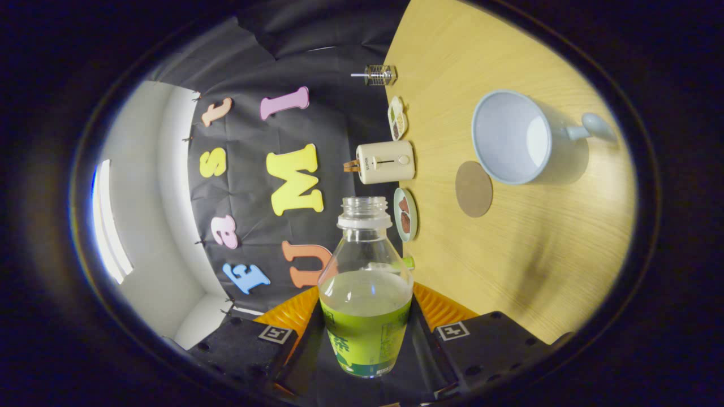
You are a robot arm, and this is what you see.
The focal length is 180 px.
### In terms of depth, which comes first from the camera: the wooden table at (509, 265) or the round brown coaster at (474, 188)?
The wooden table is closest.

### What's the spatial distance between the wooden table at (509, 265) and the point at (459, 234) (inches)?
About 6.5 inches, straight-line.

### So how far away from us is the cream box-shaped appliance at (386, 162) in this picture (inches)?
Roughly 19.7 inches from the viewpoint.

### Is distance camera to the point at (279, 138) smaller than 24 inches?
no

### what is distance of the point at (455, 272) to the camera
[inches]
The point at (455, 272) sits about 14.8 inches away.

